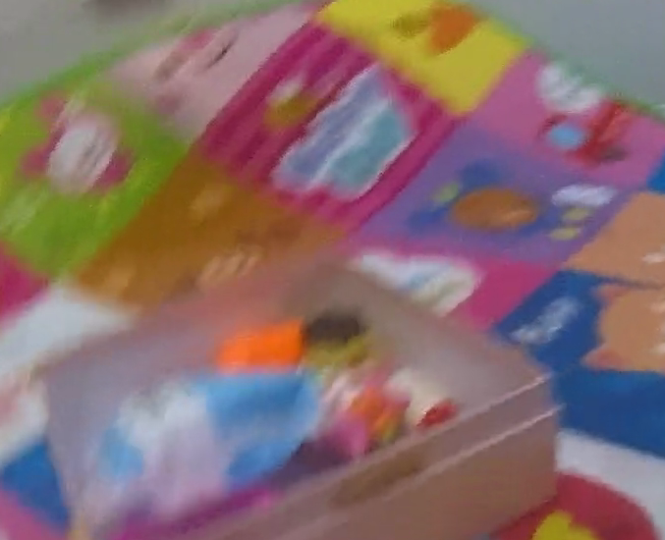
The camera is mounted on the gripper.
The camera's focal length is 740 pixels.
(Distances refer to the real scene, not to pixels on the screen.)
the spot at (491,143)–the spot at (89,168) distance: 41 cm
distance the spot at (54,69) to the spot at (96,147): 57 cm
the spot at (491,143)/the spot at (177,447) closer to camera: the spot at (177,447)
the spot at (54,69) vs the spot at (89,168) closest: the spot at (89,168)
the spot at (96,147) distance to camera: 72 cm
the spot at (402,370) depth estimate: 39 cm
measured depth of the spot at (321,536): 25 cm
